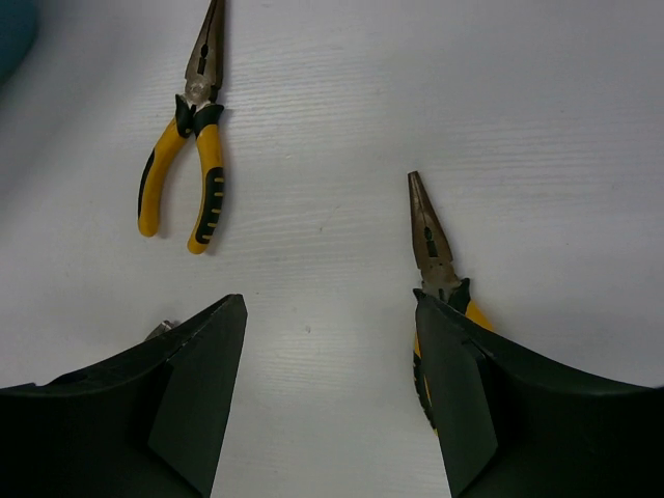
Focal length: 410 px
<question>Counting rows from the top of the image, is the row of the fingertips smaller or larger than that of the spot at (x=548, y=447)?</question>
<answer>smaller</answer>
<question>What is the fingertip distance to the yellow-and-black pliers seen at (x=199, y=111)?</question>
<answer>about 6.6 in</answer>
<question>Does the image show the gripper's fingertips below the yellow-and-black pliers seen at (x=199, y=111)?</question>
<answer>yes</answer>
